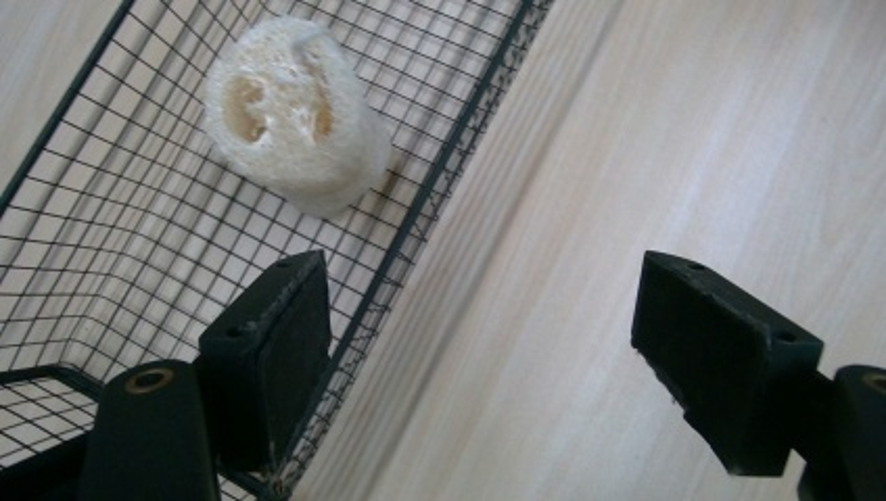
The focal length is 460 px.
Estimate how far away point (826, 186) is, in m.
0.230
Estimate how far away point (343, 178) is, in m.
0.179
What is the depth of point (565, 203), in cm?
23.6
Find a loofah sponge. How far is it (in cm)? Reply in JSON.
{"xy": [293, 128], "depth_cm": 16.7}
